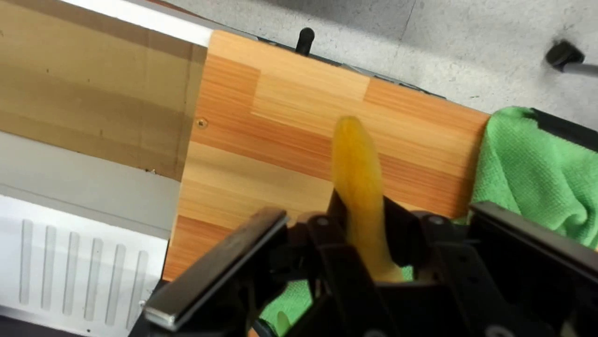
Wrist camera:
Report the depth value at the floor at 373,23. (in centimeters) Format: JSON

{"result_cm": 78.7}

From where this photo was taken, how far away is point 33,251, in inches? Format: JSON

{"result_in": 11.2}

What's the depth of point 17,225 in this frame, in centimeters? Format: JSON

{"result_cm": 27.6}

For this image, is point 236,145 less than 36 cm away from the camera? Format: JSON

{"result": true}

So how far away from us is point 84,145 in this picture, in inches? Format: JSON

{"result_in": 13.8}

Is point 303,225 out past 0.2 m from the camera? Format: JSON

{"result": false}

